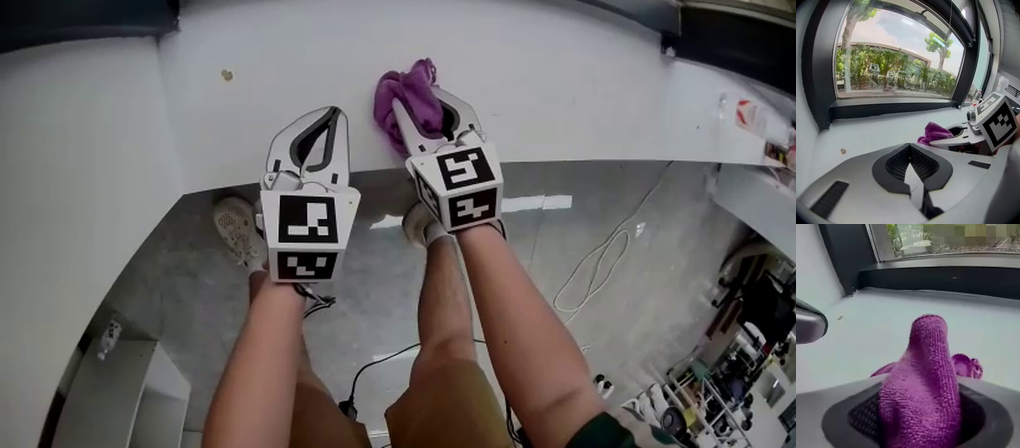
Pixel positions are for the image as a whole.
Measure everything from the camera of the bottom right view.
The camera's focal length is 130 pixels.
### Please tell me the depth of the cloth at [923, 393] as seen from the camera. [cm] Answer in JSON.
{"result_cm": 7.4}

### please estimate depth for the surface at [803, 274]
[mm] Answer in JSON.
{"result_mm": 258}

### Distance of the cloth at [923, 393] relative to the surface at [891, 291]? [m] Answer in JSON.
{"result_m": 0.261}

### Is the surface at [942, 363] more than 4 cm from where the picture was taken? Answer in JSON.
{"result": true}

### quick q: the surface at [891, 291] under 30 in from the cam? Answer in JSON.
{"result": true}

